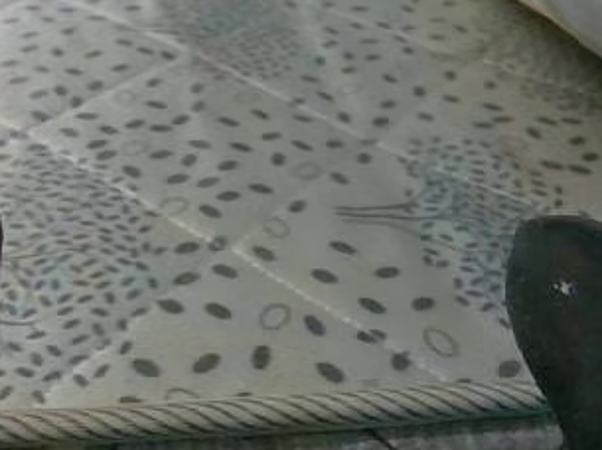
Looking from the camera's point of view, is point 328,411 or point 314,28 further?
point 314,28

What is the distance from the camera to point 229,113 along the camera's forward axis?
0.330m

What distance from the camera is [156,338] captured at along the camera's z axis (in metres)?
0.232

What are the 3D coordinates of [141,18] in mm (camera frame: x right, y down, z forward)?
(-79, -102, 386)

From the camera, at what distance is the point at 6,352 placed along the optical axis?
22.2cm

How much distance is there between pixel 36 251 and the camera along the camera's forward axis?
253 mm

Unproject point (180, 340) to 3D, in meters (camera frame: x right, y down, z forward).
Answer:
(-0.035, 0.034, 0.233)

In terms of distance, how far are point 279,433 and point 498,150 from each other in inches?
6.42

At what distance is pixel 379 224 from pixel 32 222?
0.119 metres

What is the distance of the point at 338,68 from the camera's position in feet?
1.216

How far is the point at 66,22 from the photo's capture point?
0.375 m

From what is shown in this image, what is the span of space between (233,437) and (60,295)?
0.070 meters

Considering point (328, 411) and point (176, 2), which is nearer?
point (328, 411)

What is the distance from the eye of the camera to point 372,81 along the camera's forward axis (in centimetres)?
36.4

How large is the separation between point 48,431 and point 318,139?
164 millimetres

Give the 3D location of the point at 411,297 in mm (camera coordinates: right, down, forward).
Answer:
(34, 22, 258)

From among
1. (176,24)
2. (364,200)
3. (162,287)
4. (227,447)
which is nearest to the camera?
(227,447)

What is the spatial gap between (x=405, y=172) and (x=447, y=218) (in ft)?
0.095

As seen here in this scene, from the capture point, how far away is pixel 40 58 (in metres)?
0.347

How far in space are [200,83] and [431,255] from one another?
0.434 ft

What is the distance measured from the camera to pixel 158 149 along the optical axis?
0.998 feet

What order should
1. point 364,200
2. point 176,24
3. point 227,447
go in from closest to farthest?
point 227,447 < point 364,200 < point 176,24

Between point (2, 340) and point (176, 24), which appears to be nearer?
point (2, 340)
